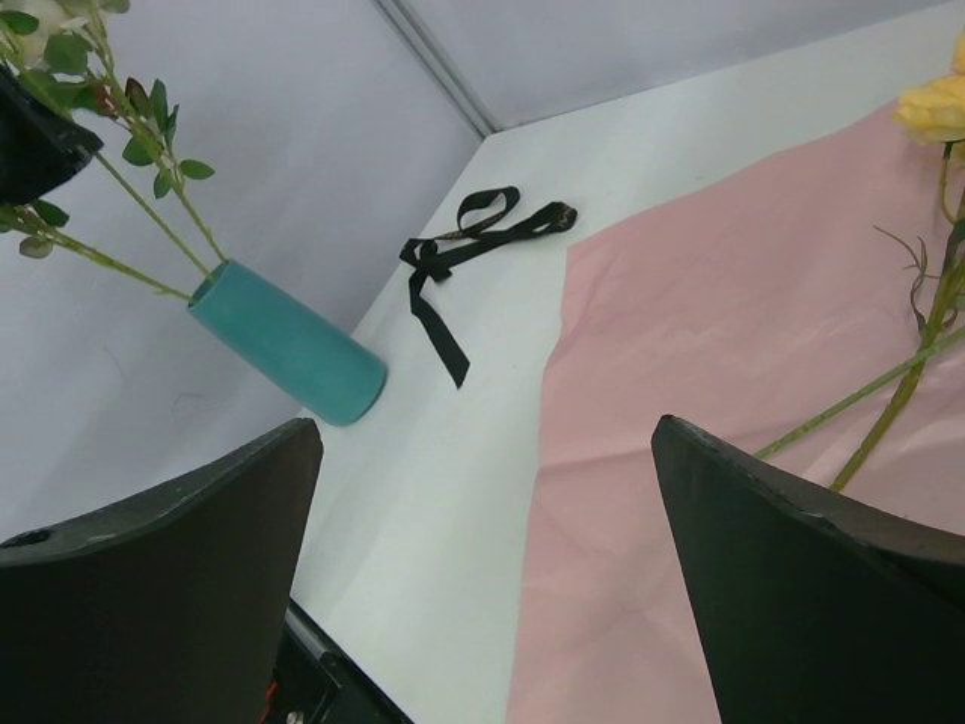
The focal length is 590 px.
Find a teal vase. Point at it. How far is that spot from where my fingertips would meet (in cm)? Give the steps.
Where the fingertips would meet: pixel (484, 433), depth ≈ 14.9 cm
Teal vase: pixel (306, 355), depth ≈ 62.9 cm
Forward = object depth − fingertip depth = 62.9 − 14.9 = 48.0 cm
Right of the fingertips ≈ -19.4 cm
Down from the fingertips ≈ -2.9 cm
Distance = √(forward² + right² + down²) = √(48.0² + (-19.4)² + (-2.9)²) = 51.9 cm
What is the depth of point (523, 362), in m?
0.563
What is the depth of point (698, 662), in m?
0.319
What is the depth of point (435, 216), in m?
0.893
